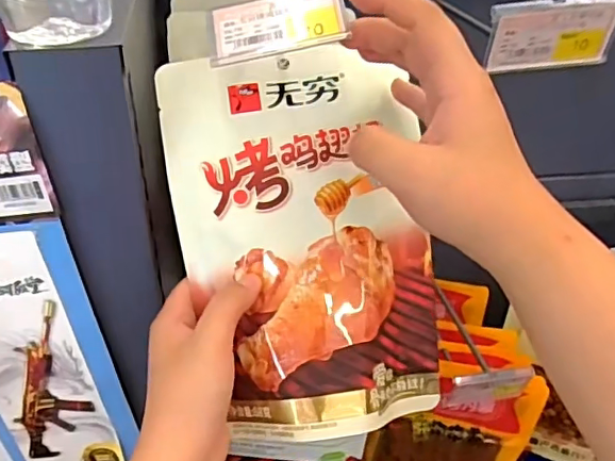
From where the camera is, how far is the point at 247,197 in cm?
37.0

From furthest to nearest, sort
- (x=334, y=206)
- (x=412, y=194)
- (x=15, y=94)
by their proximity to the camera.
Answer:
(x=334, y=206) → (x=15, y=94) → (x=412, y=194)

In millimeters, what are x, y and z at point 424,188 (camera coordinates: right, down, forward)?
(52, -19, 274)

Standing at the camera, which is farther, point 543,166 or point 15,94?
point 543,166

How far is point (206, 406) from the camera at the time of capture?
326mm

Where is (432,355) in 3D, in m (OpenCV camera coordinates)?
(0.081, 0.081, 0.391)

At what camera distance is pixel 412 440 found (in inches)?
26.96

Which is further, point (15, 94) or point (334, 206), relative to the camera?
point (334, 206)

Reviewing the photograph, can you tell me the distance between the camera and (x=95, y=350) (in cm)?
42.8

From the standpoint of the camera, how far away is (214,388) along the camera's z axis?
1.082ft

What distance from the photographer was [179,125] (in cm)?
38.1

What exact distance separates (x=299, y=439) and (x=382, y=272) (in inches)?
4.54

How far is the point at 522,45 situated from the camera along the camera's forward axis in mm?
390

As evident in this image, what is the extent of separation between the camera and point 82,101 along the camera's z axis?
0.351 meters

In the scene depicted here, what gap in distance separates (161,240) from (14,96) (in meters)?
0.142

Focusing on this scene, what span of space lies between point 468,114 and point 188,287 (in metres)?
0.201

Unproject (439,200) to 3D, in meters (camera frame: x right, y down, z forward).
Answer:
(0.060, -0.013, 0.274)

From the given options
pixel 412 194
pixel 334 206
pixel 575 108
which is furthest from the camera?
pixel 575 108

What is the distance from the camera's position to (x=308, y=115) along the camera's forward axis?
383 mm

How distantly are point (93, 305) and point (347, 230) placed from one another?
186 mm

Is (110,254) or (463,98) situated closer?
(463,98)

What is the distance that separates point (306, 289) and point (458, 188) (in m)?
0.126

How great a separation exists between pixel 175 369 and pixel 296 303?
0.083m
